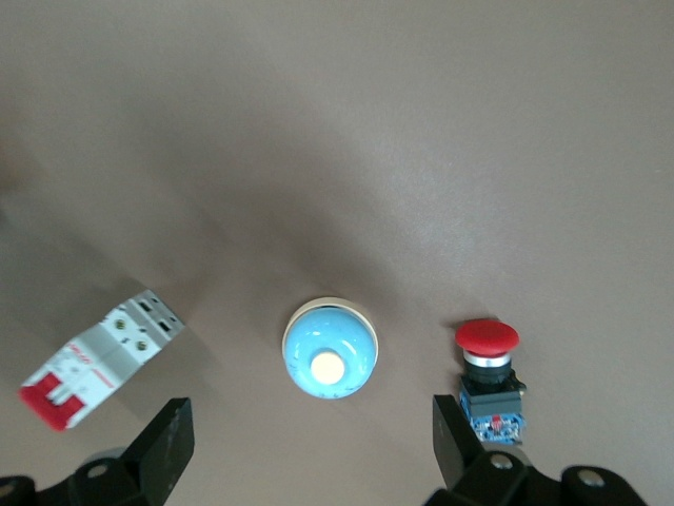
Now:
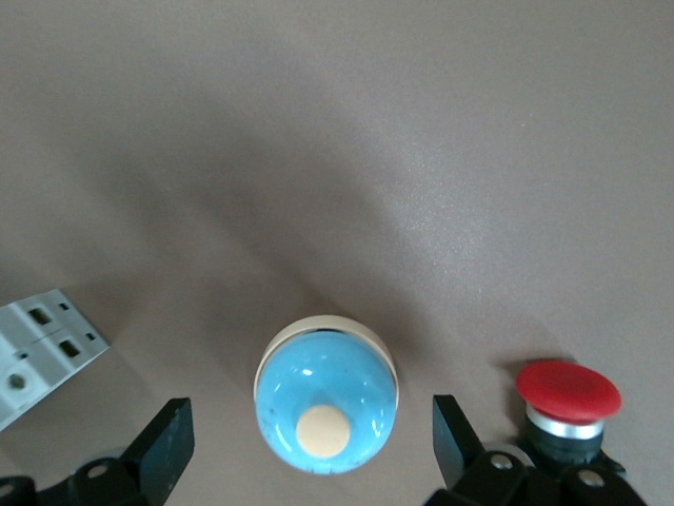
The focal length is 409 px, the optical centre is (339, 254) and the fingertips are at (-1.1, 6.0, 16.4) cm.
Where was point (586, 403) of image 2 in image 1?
[496, 343]
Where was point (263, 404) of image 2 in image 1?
[289, 355]
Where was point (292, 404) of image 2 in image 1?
[307, 353]
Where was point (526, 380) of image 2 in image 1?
[462, 333]
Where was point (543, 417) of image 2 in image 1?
[473, 356]
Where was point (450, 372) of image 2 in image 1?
[413, 331]
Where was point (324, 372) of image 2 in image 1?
[327, 333]
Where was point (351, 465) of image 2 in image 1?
[347, 391]
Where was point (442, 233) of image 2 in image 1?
[402, 237]
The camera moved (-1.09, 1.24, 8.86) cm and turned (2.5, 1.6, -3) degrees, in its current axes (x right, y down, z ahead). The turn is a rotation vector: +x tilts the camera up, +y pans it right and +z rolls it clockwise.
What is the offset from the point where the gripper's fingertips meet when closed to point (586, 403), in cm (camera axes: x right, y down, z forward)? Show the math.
In image 1: (496, 343)
Lens distortion: small
With the camera's turn undone = (496, 343) rotated by (-2.5, -1.6, 3) degrees = (479, 369)
Shift in x = 479 − 586 = -107 px
Pixels from centre = 479 − 339 = 140 px
Depth = (focal length × move right − pixels from centre × move ahead) / shift = (409 × (-1.09) − 140 × 8.86) / (-107) = (-445.81 − 1240.4) / (-107) = -1686.21 / (-107) = 15.8 cm
Right of the camera ≈ 9.7 cm
Down from the camera ≈ 5.8 cm
From the fingertips = (right, down, depth) − fingertips = (9.7, 5.8, 15.8) − (-1.1, 6.0, 16.4) = (10.8, -0.2, -0.6) cm
Would the fingertips close on that exact spot? no
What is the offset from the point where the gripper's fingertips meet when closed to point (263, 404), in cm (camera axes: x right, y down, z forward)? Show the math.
In image 1: (289, 355)
Lens distortion: small
With the camera's turn undone = (289, 355) rotated by (-2.5, -1.6, 3) degrees = (271, 371)
Shift in y = 371 − 404 = -33 px
Pixels from centre = 371 − 254 = 117 px
Depth = (focal length × move down − pixels from centre × move ahead) / shift = (409 × 1.24 − 117 × 8.86) / (-33) = (507.16 − 1036.62) / (-33) = -529.46 / (-33) = 16.0 cm
Right of the camera = (x − centre x) × depth / focal length = (263 − 339) × 16.0 / 409 = -3.0 cm
Down from the camera = (y − centre y) × depth / focal length = (404 − 254) × 16.0 / 409 = 5.9 cm
From the fingertips = (right, down, depth) − fingertips = (-3.0, 5.9, 16.0) − (-1.1, 6.0, 16.4) = (-1.9, -0.1, -0.4) cm
Would the fingertips close on that exact spot? yes
